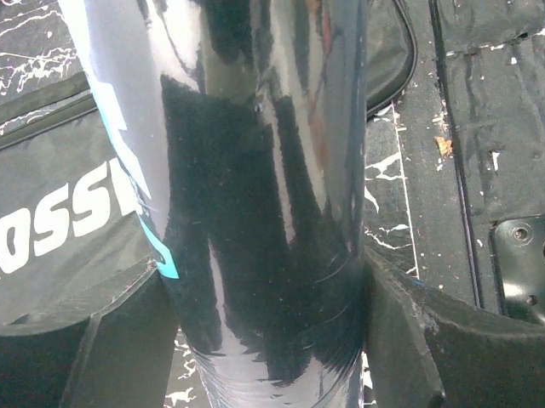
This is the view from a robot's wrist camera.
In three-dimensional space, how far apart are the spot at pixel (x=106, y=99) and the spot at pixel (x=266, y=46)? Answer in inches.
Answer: about 1.4 inches
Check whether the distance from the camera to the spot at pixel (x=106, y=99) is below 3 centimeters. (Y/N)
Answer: N
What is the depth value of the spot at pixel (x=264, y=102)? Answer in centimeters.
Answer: about 7.0 centimeters
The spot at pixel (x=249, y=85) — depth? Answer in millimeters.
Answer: about 68 millimeters
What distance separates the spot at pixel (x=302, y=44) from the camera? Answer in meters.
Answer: about 0.068 meters
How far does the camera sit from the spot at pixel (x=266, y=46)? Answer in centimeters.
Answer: about 6.5 centimeters
